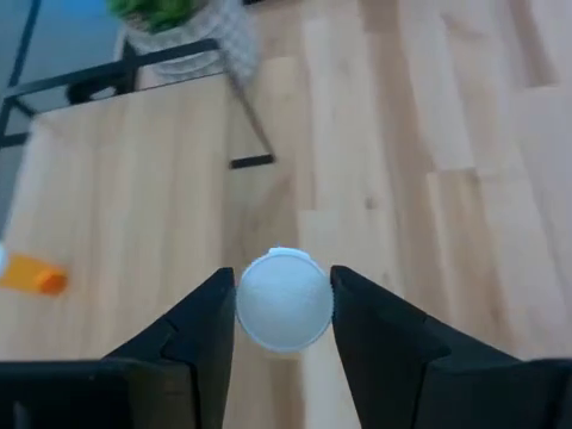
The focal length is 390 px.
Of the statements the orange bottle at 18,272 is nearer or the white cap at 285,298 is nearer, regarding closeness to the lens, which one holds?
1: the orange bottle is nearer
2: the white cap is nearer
2: the white cap is nearer
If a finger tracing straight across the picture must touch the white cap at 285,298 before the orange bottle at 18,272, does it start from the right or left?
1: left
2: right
2: right
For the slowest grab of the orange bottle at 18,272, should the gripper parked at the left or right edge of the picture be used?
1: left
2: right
2: right
